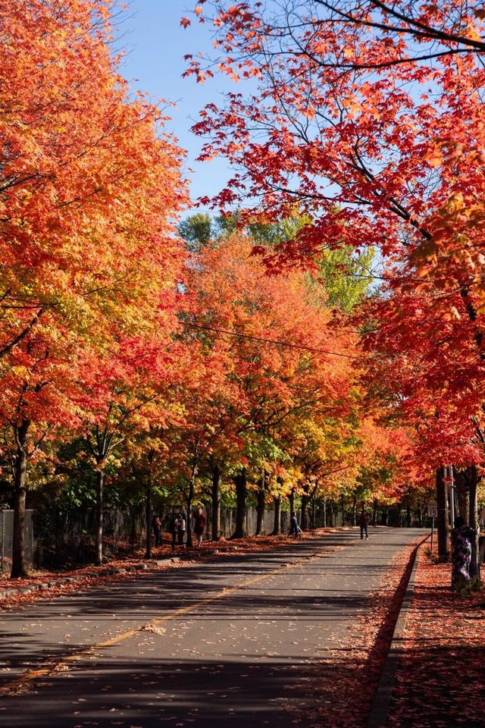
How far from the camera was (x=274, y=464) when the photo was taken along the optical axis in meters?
37.4

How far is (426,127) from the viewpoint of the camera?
38.2 feet

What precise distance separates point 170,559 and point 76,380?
1103 cm

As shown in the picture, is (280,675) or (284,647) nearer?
(280,675)

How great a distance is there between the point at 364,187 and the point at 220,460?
1071 inches

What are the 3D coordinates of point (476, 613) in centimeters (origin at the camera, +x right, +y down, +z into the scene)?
(436, 466, 1434)

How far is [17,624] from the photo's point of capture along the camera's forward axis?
1252cm

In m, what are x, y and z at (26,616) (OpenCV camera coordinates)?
(-3.78, 4.43, 13.47)

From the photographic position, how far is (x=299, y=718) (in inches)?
274

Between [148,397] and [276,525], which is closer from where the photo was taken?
[148,397]

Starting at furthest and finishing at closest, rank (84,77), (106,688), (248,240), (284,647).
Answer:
1. (248,240)
2. (84,77)
3. (284,647)
4. (106,688)

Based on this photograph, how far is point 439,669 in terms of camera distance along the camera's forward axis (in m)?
9.04

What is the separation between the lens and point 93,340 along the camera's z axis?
16781 mm

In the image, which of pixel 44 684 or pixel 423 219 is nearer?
pixel 44 684

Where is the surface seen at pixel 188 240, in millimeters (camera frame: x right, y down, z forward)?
(-4451, -10117, 63156)

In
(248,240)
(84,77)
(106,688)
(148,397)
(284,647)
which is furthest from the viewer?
(248,240)

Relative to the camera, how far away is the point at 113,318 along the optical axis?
16.3 meters

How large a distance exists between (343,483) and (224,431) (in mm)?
32184

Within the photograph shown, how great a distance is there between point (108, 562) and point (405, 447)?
68.8ft

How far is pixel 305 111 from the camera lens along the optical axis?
464 inches

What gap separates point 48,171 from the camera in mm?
11414

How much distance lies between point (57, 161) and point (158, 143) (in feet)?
11.8

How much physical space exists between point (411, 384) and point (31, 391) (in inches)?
346
